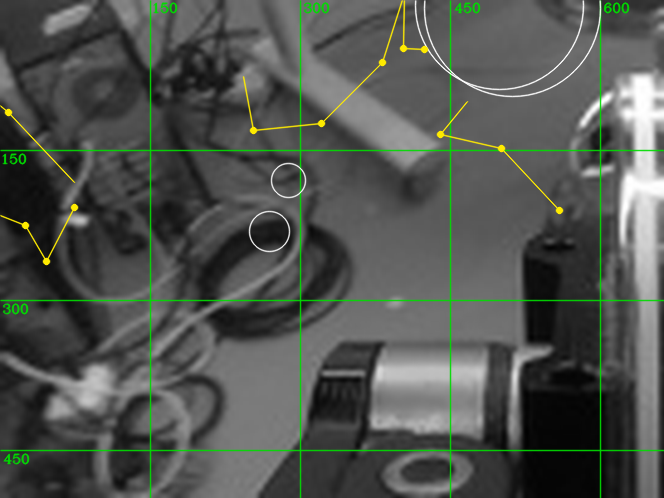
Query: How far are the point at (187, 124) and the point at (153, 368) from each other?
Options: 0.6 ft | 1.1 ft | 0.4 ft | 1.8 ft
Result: 1.8 ft
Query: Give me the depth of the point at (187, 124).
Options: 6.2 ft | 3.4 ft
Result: 6.2 ft
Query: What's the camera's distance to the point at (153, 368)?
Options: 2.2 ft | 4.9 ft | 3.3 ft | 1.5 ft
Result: 4.9 ft
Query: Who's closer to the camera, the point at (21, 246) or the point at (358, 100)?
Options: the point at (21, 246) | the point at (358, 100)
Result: the point at (21, 246)
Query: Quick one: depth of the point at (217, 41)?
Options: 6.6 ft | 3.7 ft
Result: 6.6 ft
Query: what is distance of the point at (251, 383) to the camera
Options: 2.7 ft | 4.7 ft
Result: 4.7 ft
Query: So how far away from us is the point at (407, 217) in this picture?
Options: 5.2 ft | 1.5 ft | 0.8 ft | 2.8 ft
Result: 5.2 ft
